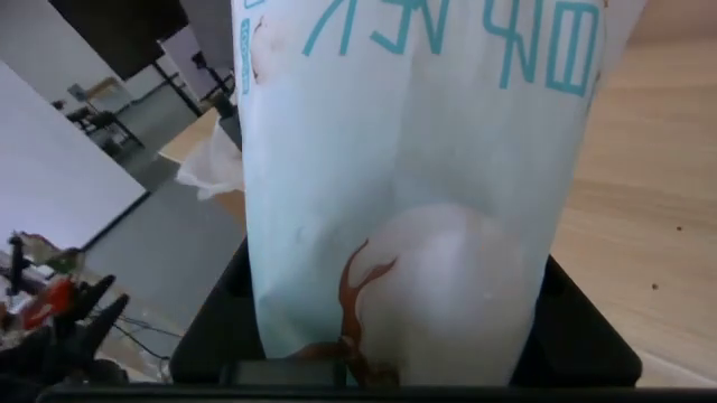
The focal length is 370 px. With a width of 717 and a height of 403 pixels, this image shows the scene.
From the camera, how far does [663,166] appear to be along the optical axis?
31.0cm

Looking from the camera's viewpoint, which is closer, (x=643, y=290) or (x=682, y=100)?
(x=643, y=290)

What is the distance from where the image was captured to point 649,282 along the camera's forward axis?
25.4 centimetres

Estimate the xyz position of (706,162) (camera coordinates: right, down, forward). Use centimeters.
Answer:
(28.5, -3.3, 29.5)

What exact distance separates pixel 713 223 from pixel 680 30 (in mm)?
287

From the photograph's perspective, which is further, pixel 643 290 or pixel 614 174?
pixel 614 174

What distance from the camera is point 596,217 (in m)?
0.306

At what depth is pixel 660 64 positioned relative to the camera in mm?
394

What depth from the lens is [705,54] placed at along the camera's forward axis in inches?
14.77

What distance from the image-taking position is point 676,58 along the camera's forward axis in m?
0.388

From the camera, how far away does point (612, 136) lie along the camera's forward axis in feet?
1.166

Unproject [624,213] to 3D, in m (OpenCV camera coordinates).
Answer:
(0.220, 0.008, 0.297)

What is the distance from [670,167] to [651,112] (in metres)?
0.079

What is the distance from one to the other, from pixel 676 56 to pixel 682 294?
0.971 ft

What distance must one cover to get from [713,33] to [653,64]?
64 millimetres

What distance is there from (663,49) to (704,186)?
0.708ft

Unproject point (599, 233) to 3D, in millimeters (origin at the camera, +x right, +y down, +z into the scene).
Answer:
(198, 24, 295)

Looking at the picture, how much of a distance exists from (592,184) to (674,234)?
0.252 feet

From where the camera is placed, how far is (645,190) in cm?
30.2

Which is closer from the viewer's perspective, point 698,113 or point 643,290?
point 643,290

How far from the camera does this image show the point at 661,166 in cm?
31.1
